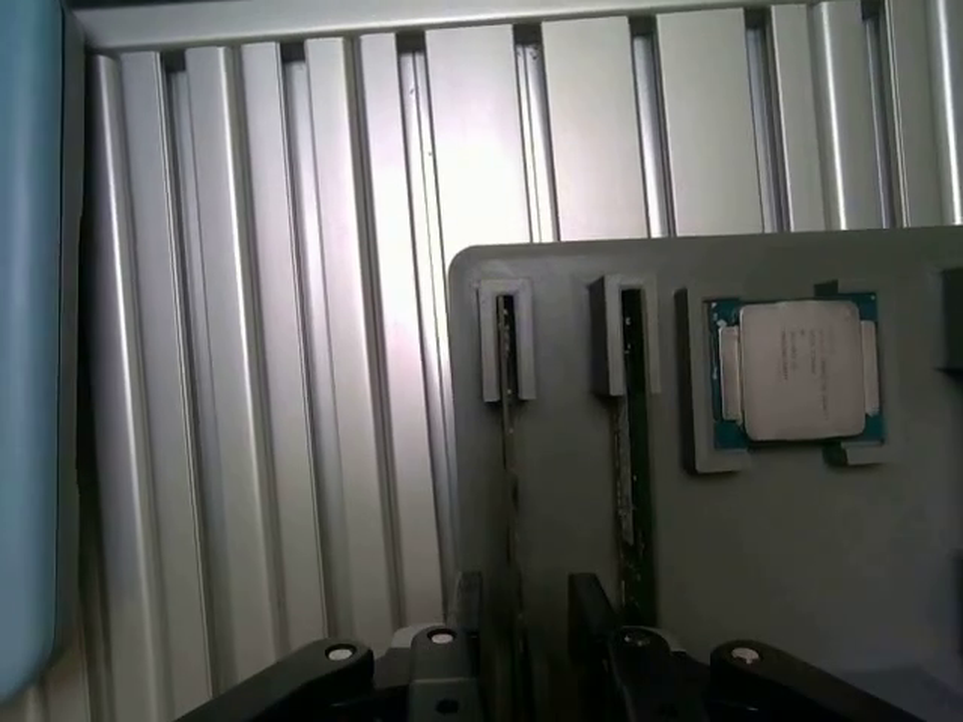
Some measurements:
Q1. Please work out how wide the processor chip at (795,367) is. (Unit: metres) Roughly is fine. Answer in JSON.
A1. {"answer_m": 0.04}

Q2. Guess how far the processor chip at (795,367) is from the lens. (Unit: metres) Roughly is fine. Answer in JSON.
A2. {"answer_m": 0.18}

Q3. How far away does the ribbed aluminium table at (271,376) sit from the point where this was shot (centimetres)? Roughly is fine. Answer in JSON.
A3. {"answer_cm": 20}

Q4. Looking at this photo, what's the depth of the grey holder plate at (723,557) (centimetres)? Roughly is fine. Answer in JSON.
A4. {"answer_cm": 19}

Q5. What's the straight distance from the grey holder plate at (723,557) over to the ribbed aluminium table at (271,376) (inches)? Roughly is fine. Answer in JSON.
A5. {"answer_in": 6}

